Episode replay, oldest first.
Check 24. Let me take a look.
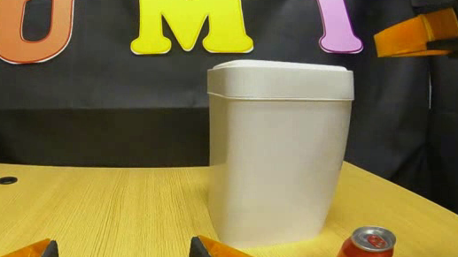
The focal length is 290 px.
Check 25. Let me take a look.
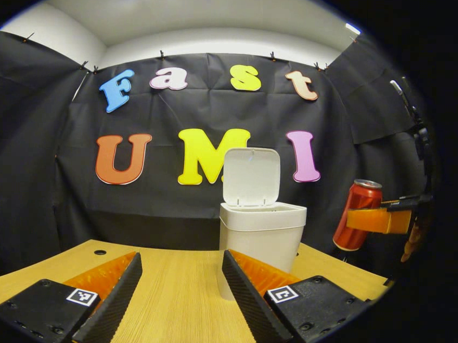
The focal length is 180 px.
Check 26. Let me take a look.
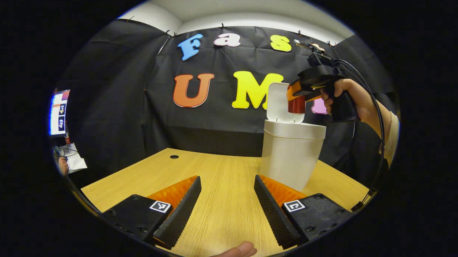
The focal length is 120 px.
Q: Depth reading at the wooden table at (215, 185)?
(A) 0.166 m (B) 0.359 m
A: (B)
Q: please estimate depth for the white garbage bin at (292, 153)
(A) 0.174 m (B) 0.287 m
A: (B)
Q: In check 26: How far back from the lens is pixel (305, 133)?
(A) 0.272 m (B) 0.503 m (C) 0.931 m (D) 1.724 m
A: (A)
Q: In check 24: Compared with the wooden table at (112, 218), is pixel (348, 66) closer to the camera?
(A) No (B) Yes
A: (A)
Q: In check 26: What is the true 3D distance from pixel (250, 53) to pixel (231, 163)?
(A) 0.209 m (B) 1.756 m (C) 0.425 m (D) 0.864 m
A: (D)
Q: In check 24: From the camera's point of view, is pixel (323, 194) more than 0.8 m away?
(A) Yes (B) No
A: (B)
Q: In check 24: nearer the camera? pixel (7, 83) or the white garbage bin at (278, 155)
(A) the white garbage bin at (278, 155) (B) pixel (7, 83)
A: (A)
